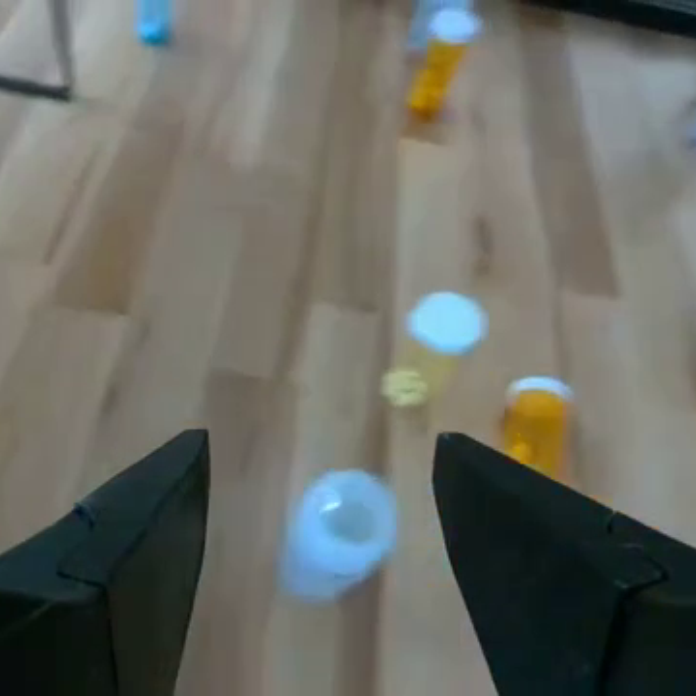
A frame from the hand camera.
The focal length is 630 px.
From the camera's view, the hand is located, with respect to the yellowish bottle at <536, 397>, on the left.
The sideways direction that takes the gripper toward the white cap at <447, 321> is right.
